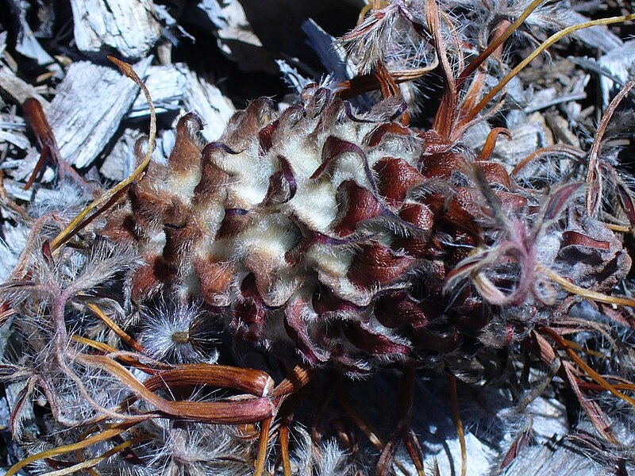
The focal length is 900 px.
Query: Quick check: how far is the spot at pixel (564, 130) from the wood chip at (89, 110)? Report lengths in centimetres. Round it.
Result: About 5 centimetres.
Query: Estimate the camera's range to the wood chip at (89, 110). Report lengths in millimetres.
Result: About 99 millimetres.
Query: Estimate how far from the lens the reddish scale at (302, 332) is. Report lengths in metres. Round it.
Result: About 0.08 metres.
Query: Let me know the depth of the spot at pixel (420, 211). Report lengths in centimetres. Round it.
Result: About 7 centimetres.
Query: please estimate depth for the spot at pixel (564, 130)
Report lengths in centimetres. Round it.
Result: About 11 centimetres.
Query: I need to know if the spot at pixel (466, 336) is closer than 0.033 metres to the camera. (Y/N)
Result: N.
